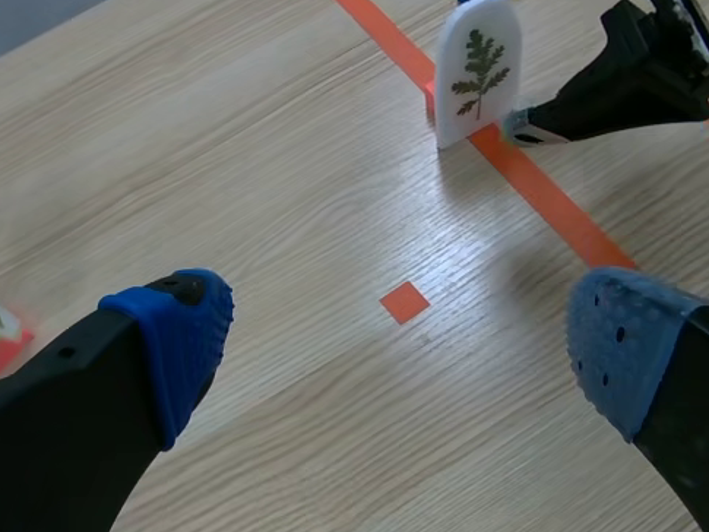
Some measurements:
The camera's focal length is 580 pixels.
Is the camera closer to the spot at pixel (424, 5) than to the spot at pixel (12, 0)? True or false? True.
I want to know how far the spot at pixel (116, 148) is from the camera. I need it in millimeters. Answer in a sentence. I'd say 411mm.
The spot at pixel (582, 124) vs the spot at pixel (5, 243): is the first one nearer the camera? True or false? True.
